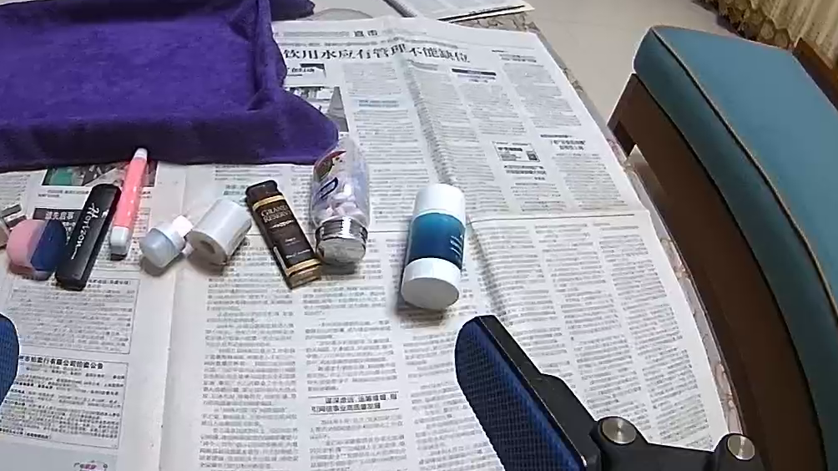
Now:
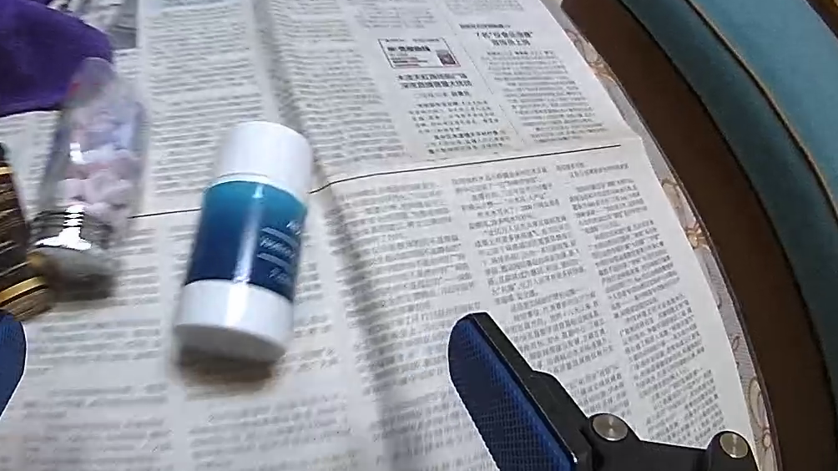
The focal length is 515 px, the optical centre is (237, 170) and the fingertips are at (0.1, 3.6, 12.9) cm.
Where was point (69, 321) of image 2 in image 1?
[331, 286]
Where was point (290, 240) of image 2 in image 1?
[461, 245]
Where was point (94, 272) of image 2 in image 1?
[351, 260]
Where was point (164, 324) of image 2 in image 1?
[386, 290]
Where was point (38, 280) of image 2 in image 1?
[315, 261]
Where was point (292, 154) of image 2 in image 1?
[458, 201]
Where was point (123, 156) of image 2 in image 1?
[358, 197]
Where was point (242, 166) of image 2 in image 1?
[435, 205]
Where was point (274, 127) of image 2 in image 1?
[446, 186]
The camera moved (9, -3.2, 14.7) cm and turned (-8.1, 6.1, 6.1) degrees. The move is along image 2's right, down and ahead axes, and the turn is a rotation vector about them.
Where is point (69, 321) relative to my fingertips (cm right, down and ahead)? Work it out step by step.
Match in image 1: (331, 286)
Lens distortion: too large to triangulate
Estimated depth: about 17.2 cm
Right of the camera: about -6.0 cm
Down from the camera: about 5.4 cm
From the fingertips = (right, down, depth) - fingertips = (-6.0, 5.4, 17.2) - (0.1, 3.6, 12.9) = (-6.1, 1.8, 4.3) cm
Between the fingers? no
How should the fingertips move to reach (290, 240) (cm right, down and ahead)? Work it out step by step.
Match in image 1: (461, 245)
Lens distortion: too large to triangulate
Estimated depth: about 15.9 cm
Right of the camera = (x - centre x) * depth / focal length = (290 - 237) * 15.9 / 515 = 1.6 cm
Down from the camera = (y - centre y) * depth / focal length = (240 - 170) * 15.9 / 515 = 2.2 cm
From the fingertips = (right, down, depth) - fingertips = (1.6, 2.2, 15.9) - (0.1, 3.6, 12.9) = (1.5, -1.4, 3.0) cm
Between the fingers? no
